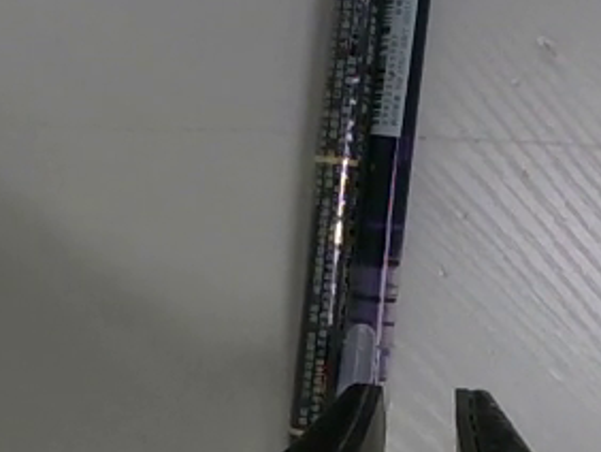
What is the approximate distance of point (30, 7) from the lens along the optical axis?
17.8 centimetres

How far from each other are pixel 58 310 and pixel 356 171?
0.067m

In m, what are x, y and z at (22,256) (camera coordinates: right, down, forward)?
(-0.055, 0.007, 0.179)

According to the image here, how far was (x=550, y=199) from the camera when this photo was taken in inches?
7.31

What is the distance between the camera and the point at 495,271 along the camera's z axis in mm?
185

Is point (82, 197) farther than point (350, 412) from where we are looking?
Yes

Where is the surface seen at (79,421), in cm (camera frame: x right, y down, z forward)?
(-4.5, 4.1, 18.0)

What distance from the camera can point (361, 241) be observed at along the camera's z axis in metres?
0.178

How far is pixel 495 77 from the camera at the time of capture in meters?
0.184

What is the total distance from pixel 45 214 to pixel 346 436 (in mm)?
90

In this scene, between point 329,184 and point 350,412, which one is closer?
point 350,412

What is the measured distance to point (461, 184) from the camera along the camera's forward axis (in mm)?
184

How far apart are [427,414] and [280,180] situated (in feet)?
0.201

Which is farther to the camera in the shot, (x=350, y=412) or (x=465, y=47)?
(x=465, y=47)

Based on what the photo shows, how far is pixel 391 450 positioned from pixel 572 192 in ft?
0.236

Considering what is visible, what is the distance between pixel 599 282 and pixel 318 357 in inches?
2.68

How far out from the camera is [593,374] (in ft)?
0.615

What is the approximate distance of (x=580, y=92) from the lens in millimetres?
186

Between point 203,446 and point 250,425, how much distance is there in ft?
0.035

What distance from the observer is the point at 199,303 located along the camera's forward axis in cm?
18.1

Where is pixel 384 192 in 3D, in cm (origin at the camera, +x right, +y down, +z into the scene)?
(1.8, -0.7, 17.7)
